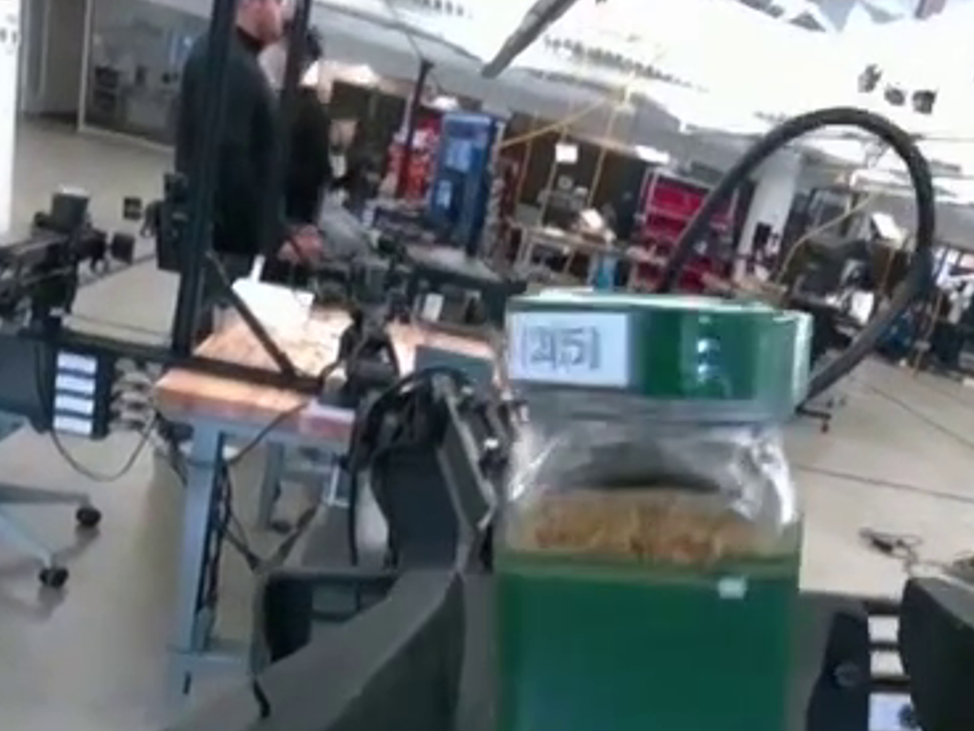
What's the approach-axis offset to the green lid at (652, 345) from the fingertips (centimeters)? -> 0.6 cm from the fingertips.
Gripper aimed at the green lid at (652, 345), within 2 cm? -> No
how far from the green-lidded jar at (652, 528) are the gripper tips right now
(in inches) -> Roughly 0.5 in.
